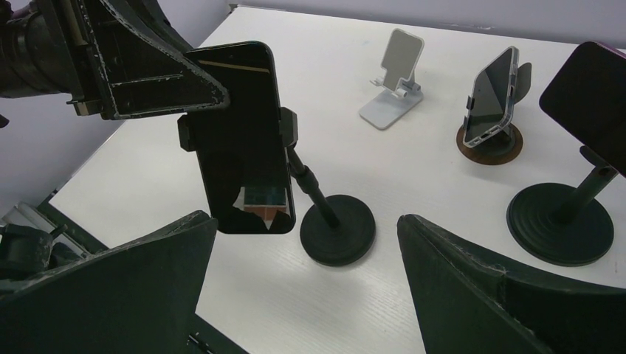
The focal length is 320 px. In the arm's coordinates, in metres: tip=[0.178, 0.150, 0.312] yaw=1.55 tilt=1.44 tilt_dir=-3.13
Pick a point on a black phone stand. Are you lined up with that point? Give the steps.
Black phone stand: at (337, 228)
Spot straight below the gripper: (367, 317)
Offset right in the image ≈ -0.031 m
Offset up in the image ≈ 0.121 m
Image right, in the arm's axes = (cos(yaw), sin(yaw)) = (cos(1.55), sin(1.55)) = (0.021, 1.000)
Image up, in the arm's axes = (-sin(yaw), cos(yaw)) = (-1.000, 0.021)
Move = offset right × image right + offset up × image up = -0.031 × (0.021, 1.000) + 0.121 × (-1.000, 0.021) = (-0.122, -0.028) m
Goal = tip + move = (0.178, 0.150) + (-0.122, -0.028) = (0.056, 0.122) m
Length of the move = √((-0.122)² + (-0.028)²) = 0.125 m
Lined up (within 0.02 m)? 0.125 ≥ 0.02, so no
